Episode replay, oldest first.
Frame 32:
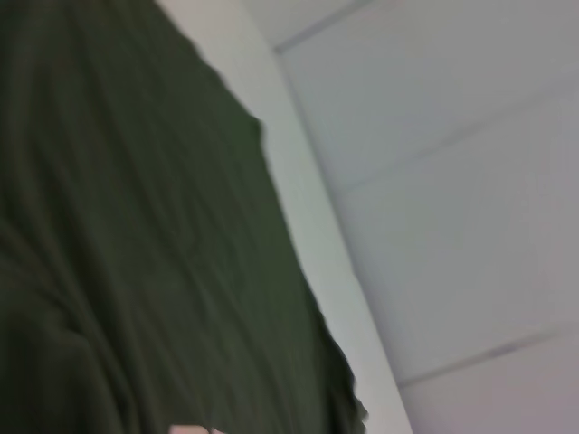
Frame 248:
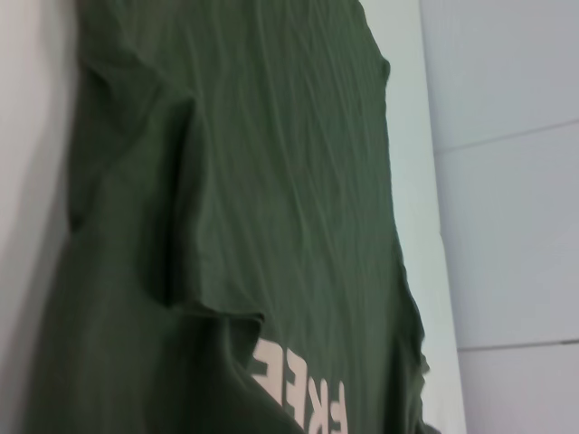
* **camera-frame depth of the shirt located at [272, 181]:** 0.357 m.
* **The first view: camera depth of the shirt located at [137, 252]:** 0.331 m.
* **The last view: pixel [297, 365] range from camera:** 0.345 m.
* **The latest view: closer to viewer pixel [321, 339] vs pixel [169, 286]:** Pixel [169, 286].
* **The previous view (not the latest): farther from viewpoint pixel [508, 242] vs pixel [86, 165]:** Pixel [508, 242].
